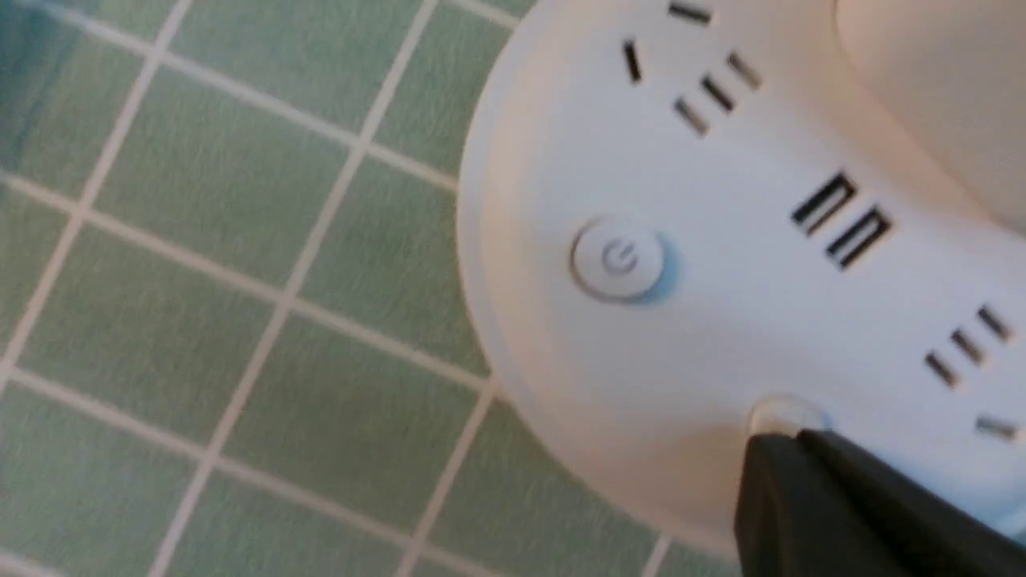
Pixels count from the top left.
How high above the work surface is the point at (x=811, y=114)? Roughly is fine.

It's 31 millimeters up.

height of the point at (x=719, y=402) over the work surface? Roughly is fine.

Its height is 31 millimeters.

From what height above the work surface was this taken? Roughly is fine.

It's 156 millimeters up.

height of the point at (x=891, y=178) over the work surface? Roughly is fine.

It's 31 millimeters up.

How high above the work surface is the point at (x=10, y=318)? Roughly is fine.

Its height is 0 millimeters.

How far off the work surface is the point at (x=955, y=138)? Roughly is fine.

It's 40 millimeters up.

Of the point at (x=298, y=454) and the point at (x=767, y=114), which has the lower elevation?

It's the point at (x=298, y=454).

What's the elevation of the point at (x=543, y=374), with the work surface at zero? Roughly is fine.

It's 29 millimeters up.

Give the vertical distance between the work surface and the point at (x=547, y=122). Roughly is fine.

Its height is 30 millimeters.

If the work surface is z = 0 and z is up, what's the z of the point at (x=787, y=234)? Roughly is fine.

Its height is 31 millimeters.

